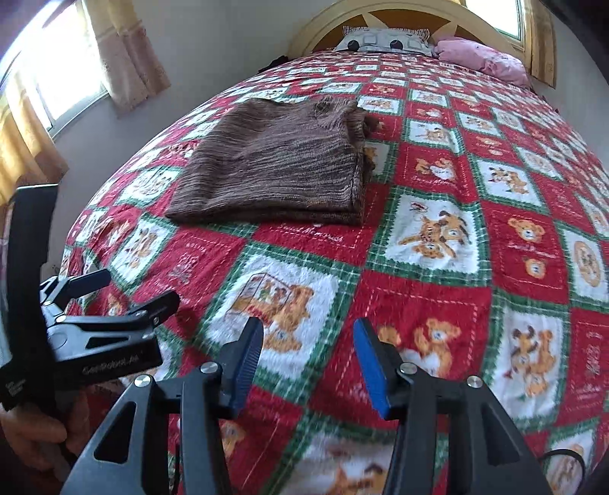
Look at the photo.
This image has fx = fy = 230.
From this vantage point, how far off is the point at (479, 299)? Roughly 12 cm.
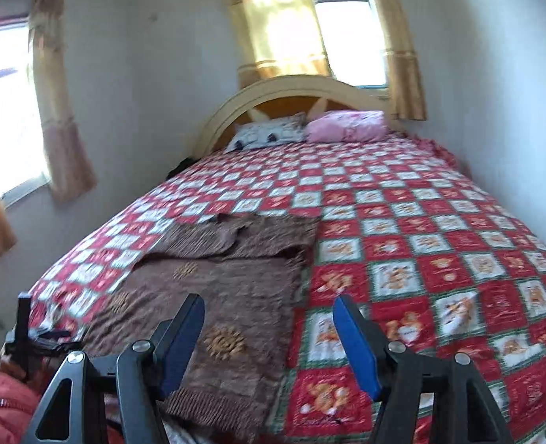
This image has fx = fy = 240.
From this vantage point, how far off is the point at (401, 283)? Roughly 34 cm.
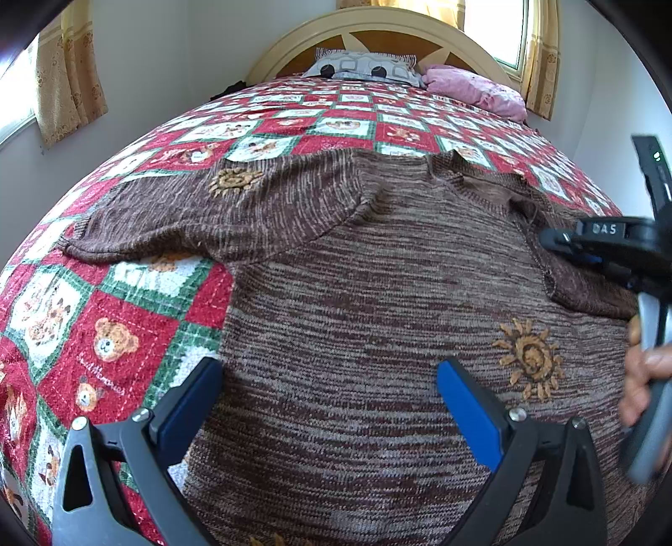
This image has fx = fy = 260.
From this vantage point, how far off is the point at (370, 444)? Roughly 9 cm.
